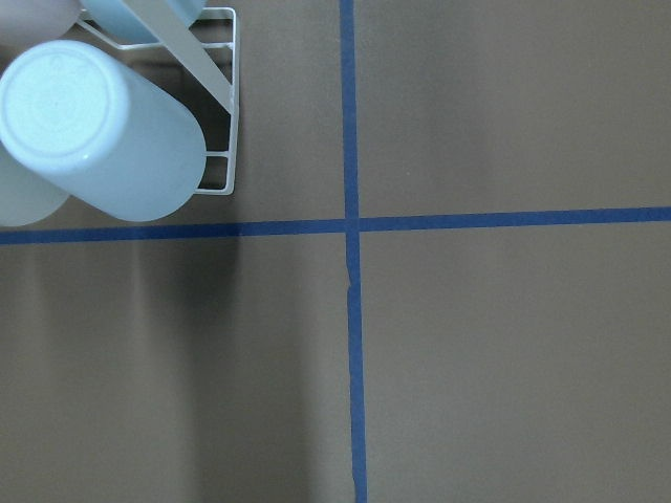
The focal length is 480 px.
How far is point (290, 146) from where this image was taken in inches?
13.74

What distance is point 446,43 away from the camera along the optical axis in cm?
34.6

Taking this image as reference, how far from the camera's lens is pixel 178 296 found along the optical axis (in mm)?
352

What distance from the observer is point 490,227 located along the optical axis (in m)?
0.34

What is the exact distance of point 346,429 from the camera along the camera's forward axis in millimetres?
344

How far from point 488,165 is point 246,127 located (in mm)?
174

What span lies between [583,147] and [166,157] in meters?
0.28

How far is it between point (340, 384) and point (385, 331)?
0.05 metres

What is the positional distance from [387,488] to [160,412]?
0.562ft

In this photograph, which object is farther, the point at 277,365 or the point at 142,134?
the point at 277,365

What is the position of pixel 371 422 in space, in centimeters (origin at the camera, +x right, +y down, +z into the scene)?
(2.5, 12.3, 34.3)

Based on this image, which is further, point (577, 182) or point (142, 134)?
point (577, 182)

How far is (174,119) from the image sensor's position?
9.37 inches

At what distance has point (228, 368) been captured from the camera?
34.9 cm

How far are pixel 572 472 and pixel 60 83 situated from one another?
380mm

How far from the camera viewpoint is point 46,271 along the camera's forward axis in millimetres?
358

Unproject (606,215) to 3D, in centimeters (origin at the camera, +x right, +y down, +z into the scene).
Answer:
(18.7, -2.4, 33.6)

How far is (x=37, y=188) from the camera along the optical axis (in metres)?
0.26

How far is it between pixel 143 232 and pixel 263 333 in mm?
115

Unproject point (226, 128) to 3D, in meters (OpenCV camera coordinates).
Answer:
(-0.079, -0.088, 0.351)
